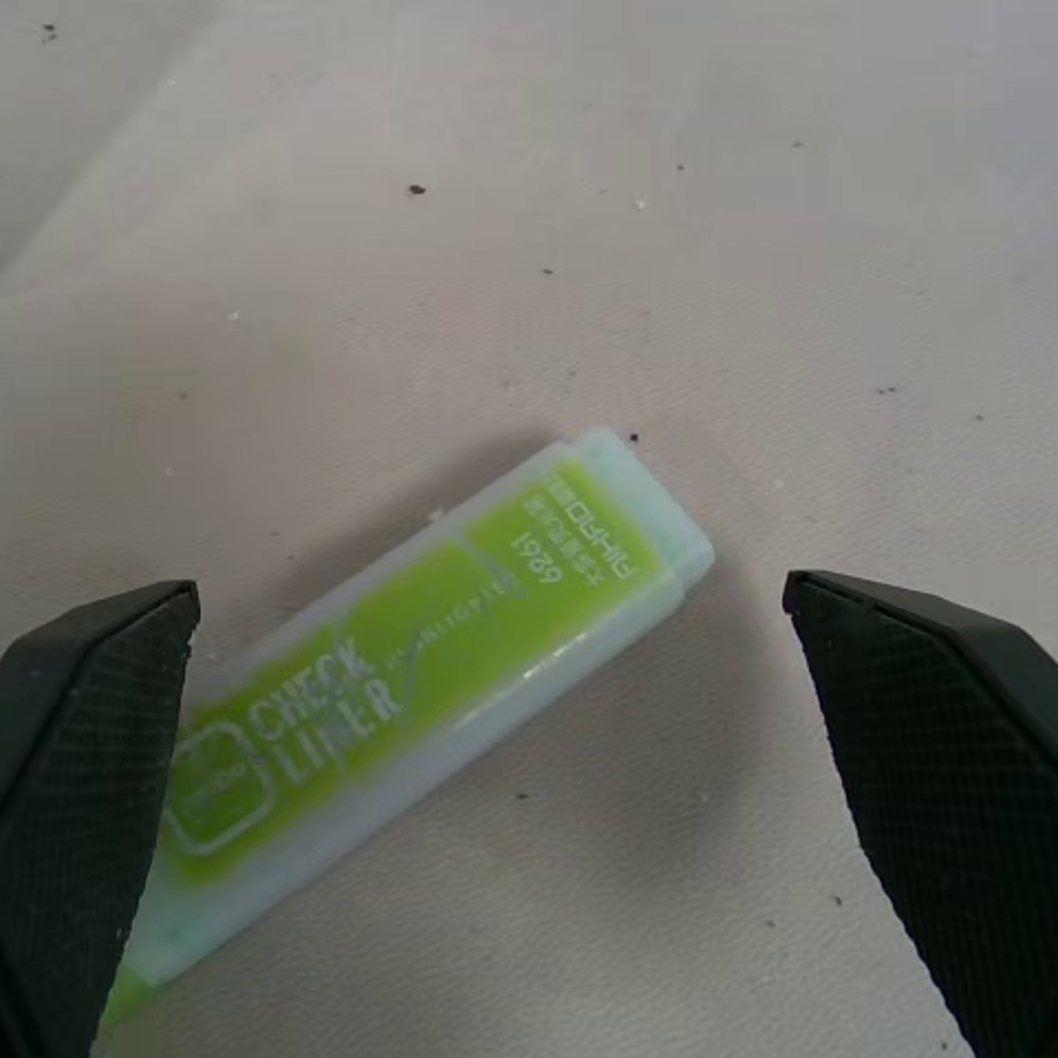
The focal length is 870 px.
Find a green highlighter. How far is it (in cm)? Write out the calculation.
Position in the image: (415, 686)
Opposite edges: (289, 622), (420, 799)
Apparent size = sqrt((420 - 289)**2 + (799 - 622)**2) = 220 px
Physical size ~ 2.5 cm
Distance from the camera = focal length * physical size / apparent size = 870 * 2.5 / 220 = 9.9 cm
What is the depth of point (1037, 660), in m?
0.07
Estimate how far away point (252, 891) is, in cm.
8.9
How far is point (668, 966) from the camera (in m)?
0.09
